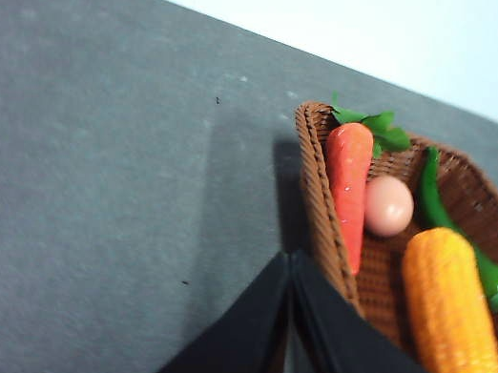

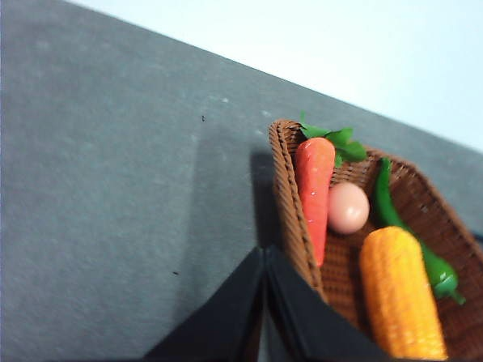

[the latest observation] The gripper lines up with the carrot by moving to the right.
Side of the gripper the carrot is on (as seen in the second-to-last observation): right
